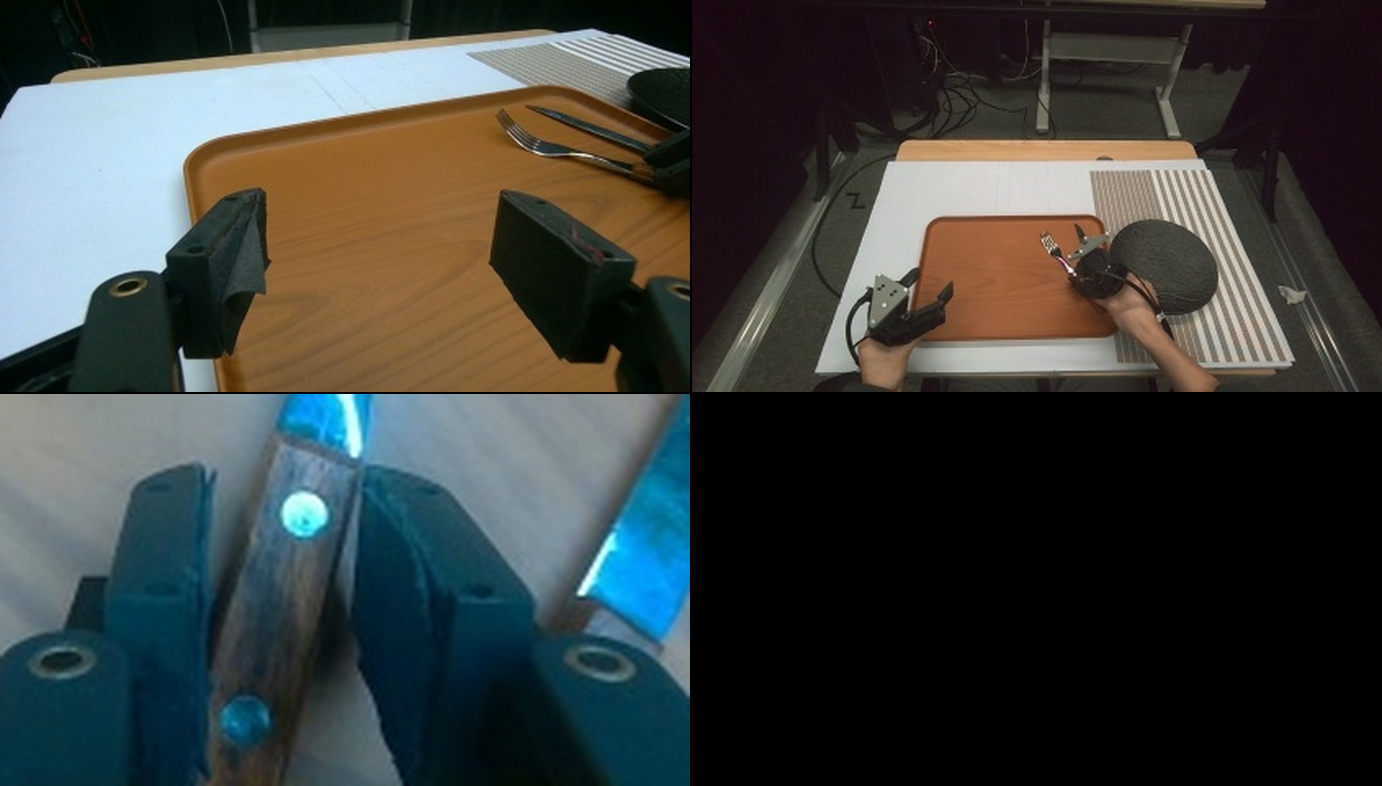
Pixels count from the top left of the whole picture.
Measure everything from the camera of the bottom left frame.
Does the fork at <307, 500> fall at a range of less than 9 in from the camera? Yes
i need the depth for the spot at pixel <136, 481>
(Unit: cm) 10.9 cm
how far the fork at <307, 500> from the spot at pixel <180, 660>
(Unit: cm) 2.8 cm
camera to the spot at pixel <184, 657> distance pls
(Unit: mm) 73 mm
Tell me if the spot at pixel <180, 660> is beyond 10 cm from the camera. No
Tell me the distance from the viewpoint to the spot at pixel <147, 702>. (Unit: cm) 7.4 cm
